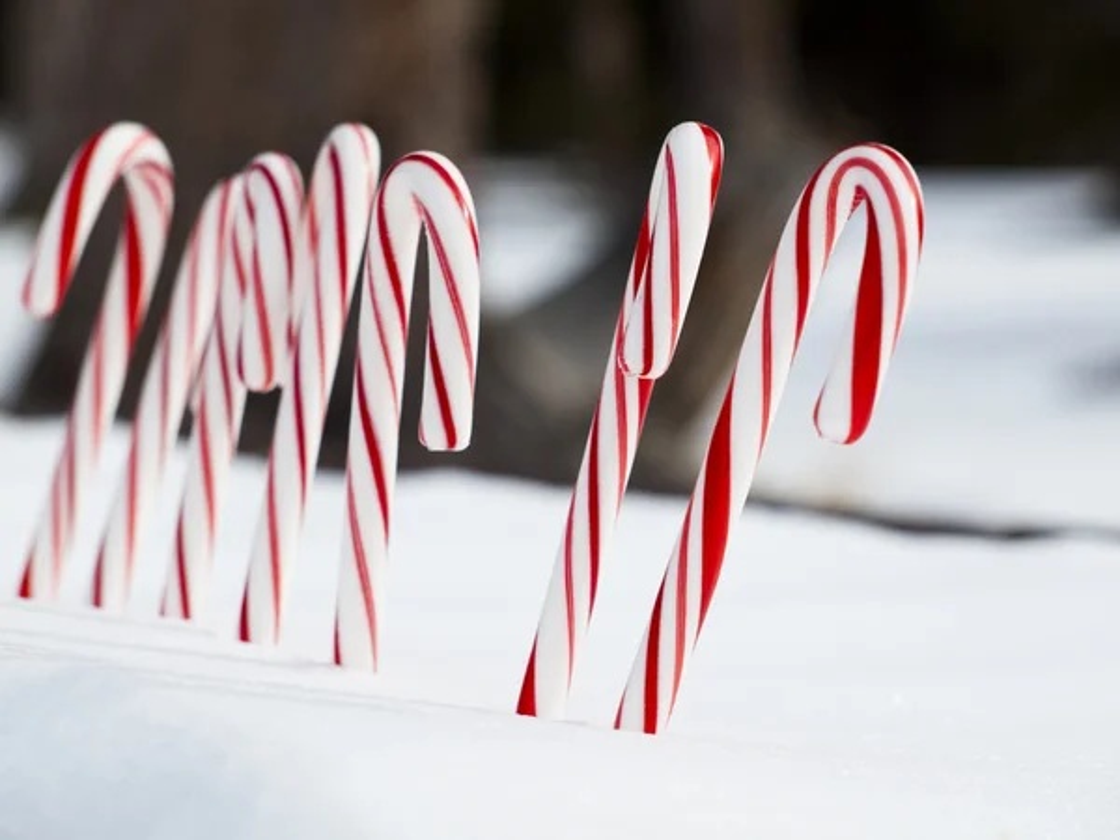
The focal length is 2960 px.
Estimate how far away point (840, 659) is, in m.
0.738
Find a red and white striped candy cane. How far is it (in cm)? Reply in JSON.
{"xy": [624, 398], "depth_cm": 63.7}
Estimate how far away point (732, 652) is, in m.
0.745
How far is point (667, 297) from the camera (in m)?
0.610
